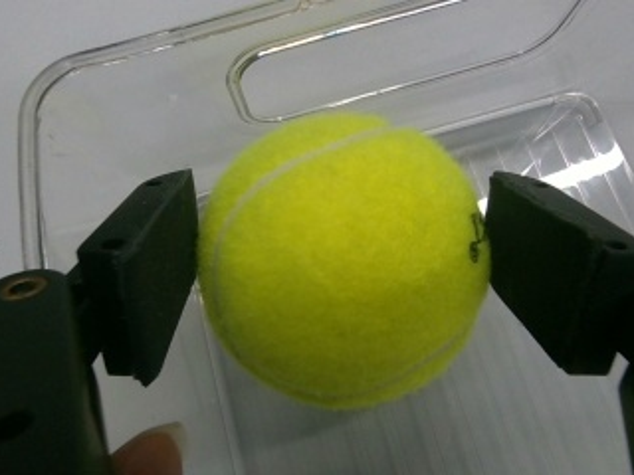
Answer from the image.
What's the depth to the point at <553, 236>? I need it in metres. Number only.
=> 0.082
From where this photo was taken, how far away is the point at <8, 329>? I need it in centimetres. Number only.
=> 6.3
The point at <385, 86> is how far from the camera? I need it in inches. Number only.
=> 6.1
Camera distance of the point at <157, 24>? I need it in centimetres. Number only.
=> 17.2
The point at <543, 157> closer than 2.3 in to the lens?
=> no
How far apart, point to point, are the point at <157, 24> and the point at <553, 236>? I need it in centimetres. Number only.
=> 16.6
